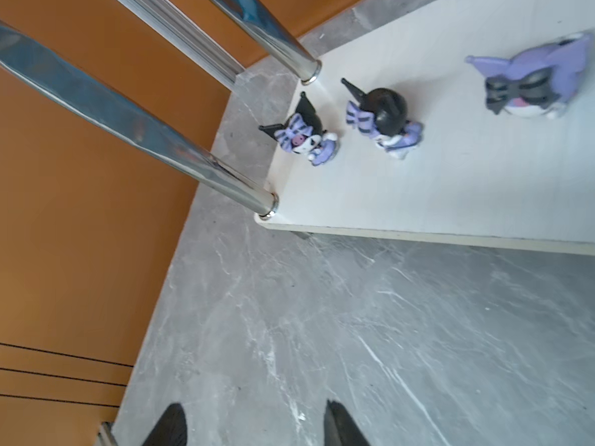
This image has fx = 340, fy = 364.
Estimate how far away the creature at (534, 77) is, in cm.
16.5
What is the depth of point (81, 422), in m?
0.611
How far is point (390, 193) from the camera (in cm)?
25.4
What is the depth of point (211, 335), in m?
0.475
